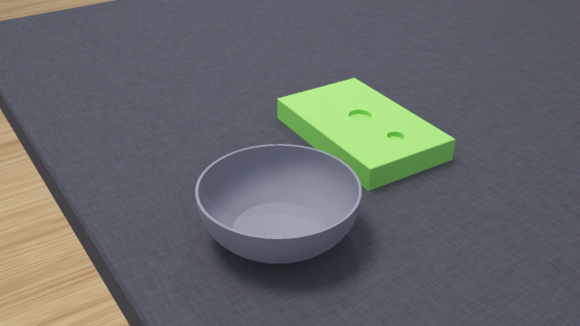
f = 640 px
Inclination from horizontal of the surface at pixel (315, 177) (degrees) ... 61
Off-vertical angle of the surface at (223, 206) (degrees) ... 44
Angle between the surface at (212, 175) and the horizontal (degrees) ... 84
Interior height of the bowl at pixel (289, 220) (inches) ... 1.3
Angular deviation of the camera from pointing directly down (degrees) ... 58
